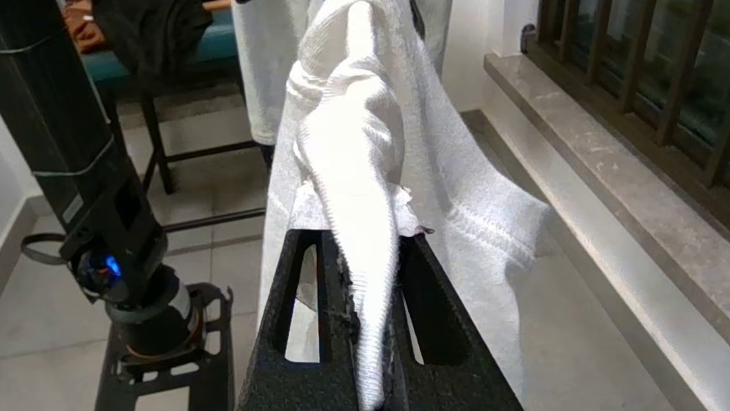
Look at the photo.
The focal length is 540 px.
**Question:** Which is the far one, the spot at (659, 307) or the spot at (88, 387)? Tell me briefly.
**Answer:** The more distant is the spot at (88, 387).

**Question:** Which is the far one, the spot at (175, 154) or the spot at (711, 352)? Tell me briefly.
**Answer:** The more distant is the spot at (175, 154).

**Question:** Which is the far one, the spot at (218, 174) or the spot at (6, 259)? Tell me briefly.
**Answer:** The more distant is the spot at (218, 174).

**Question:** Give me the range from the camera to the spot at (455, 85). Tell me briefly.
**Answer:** 160 cm or so.

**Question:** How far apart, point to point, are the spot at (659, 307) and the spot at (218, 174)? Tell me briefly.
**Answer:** My estimate is 129 cm.

